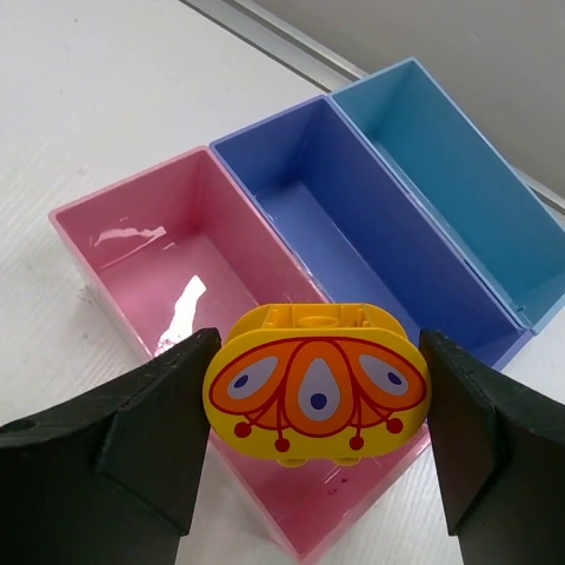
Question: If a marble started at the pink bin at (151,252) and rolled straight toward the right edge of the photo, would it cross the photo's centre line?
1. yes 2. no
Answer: 1

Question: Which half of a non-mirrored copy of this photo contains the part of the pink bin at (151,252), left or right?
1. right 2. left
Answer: 2

